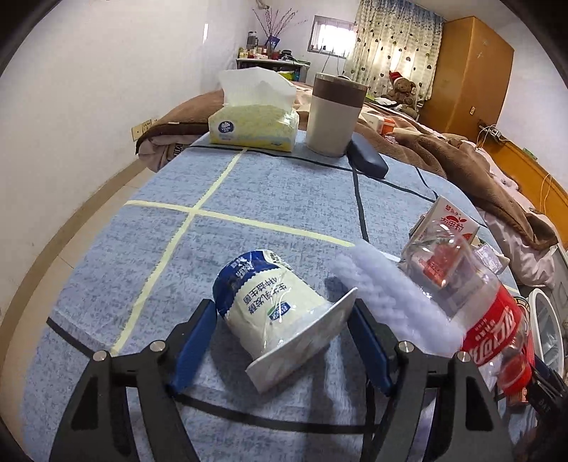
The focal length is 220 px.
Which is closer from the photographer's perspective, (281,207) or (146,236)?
(146,236)

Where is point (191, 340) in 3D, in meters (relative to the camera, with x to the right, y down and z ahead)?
(-0.037, 0.039, 0.078)

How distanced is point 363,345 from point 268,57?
103.51 inches

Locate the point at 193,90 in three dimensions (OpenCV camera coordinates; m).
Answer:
(-0.682, -1.208, 1.291)

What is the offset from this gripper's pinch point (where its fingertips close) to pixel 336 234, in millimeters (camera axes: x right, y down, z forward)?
(52, -44, 69)

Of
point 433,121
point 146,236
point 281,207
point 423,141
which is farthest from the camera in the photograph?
point 433,121

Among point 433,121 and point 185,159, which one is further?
point 433,121

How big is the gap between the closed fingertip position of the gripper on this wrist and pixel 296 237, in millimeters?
73

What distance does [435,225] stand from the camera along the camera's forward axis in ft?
0.514

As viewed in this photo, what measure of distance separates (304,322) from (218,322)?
2.54 inches

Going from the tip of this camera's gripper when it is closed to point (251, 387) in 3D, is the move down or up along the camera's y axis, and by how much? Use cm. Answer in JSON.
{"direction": "down", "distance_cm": 4.6}

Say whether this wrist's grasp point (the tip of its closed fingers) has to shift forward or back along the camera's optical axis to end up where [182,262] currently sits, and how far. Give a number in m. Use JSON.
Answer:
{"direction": "forward", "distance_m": 0.024}

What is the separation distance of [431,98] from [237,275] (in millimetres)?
2762

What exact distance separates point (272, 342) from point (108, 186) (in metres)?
1.313

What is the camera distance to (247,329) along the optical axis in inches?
3.81

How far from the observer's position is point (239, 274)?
0.111m

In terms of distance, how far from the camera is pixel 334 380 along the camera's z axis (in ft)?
0.371

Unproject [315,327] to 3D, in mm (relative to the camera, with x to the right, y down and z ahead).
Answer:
(14, 34, 86)

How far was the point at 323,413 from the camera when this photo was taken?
0.320 ft

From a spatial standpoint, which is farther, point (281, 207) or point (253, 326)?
point (281, 207)

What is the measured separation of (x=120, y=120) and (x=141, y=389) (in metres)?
1.328

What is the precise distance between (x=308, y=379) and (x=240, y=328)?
55mm

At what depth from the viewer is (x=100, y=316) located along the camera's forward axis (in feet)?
0.361

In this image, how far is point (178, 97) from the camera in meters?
1.172

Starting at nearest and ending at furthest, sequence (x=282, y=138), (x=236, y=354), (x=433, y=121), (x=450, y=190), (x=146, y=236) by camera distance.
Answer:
(x=236, y=354)
(x=146, y=236)
(x=282, y=138)
(x=450, y=190)
(x=433, y=121)

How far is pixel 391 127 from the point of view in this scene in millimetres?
675

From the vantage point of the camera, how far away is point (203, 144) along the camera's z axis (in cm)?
30.3
